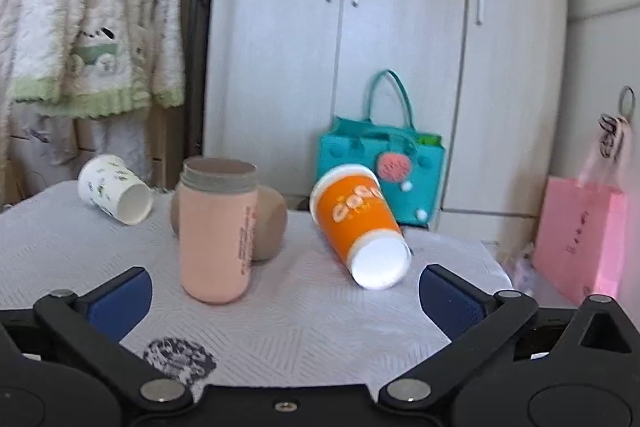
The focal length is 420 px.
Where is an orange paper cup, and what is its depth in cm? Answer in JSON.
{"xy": [349, 209], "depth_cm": 41.9}
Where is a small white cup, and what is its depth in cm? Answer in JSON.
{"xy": [106, 186], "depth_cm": 45.5}
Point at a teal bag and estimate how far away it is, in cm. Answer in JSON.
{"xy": [405, 158], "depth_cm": 91.9}
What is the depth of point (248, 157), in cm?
118.0
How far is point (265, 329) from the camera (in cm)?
31.0
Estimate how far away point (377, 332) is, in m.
0.32
